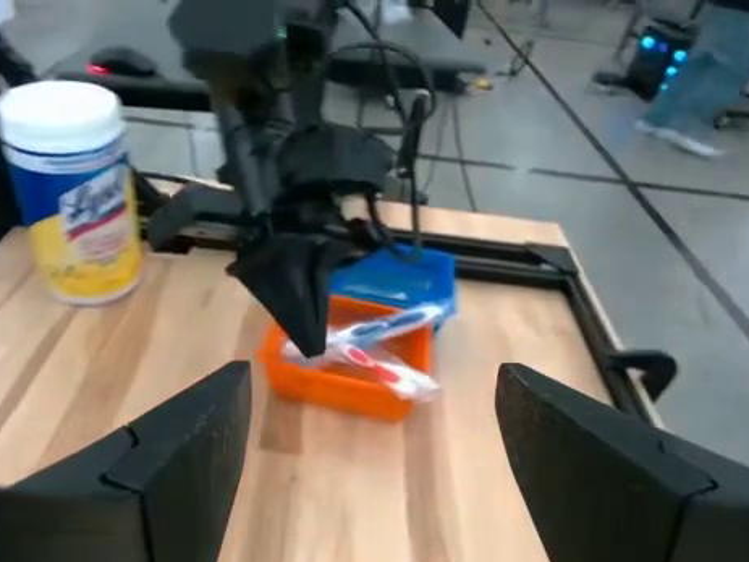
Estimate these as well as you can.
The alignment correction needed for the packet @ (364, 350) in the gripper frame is 2.4 centimeters to the right and 16.3 centimeters down.
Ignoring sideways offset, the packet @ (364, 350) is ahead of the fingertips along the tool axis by 33.9 centimeters.
